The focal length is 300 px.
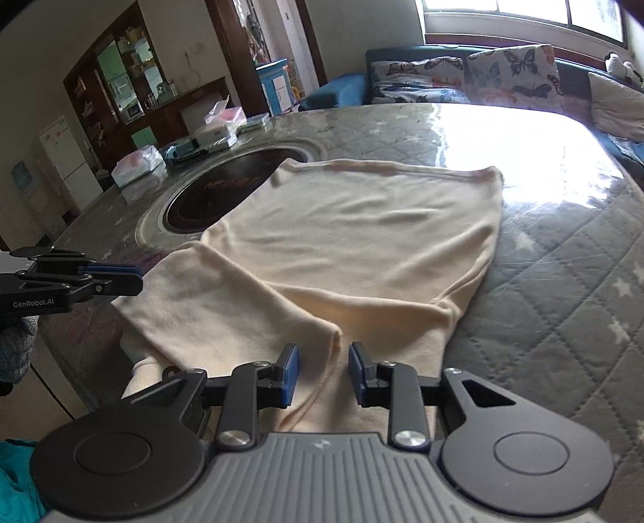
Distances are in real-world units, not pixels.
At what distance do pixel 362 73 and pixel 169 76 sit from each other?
2.039 m

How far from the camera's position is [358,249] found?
24.4 centimetres

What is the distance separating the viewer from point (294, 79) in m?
3.642

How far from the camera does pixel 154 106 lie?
7.298ft

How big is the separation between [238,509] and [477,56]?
2.106m

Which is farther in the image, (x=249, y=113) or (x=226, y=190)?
(x=249, y=113)

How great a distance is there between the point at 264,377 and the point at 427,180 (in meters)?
0.278

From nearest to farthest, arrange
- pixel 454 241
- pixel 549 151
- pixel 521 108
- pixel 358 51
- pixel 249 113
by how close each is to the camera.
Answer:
pixel 454 241, pixel 549 151, pixel 521 108, pixel 358 51, pixel 249 113

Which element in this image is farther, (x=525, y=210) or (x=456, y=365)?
(x=525, y=210)

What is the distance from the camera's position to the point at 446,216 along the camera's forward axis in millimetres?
244

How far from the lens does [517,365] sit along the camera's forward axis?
14.6cm

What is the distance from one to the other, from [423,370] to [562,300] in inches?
4.93

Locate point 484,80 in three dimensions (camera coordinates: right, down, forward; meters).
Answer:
(0.996, -1.216, 1.335)

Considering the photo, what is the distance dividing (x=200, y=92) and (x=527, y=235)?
263.6 centimetres

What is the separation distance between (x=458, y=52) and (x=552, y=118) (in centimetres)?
155.5

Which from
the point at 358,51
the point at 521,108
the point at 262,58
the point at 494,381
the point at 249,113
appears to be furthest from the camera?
the point at 262,58

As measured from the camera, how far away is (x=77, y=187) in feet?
9.683

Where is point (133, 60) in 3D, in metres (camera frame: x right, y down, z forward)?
(-2.192, -2.520, 2.234)

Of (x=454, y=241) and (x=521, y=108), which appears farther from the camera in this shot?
(x=521, y=108)

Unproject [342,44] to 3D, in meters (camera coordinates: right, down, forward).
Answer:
(0.146, -1.705, 1.692)

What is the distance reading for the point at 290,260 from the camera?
0.837ft

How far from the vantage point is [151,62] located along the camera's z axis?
2.308 metres

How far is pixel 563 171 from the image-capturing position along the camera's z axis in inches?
10.53
